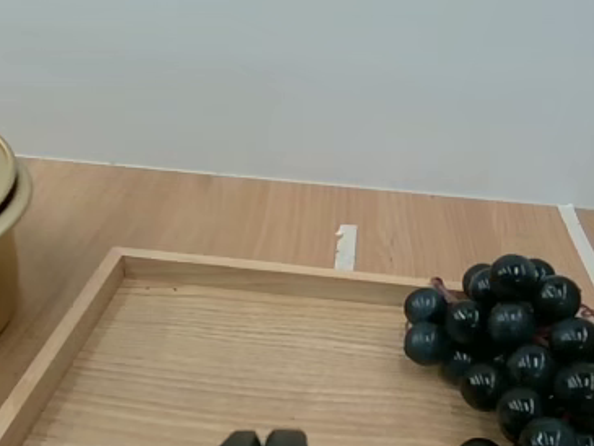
The z-distance from the camera to pixel 223,205 is 18.1 inches.
The real-world distance between pixel 516,279 and pixel 570,321 is approximately 1.2 inches.
Of pixel 406,267 and pixel 563,370, the one nearer the lens is pixel 563,370.
In camera coordinates, pixel 516,279 has a depth of 10.7 inches.
